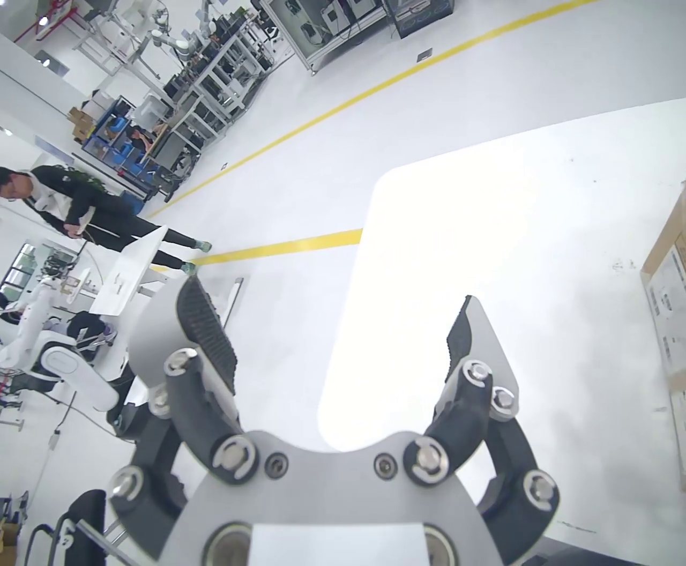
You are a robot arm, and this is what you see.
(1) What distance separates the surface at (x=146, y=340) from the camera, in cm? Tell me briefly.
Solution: Approximately 8.4 centimetres.
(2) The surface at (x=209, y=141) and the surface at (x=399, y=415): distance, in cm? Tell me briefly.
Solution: 551.3 centimetres
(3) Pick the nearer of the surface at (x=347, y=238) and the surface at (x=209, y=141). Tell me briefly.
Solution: It looks like the surface at (x=347, y=238) is nearer.
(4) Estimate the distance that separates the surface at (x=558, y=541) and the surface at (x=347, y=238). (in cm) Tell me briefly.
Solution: Just about 137.5 centimetres.
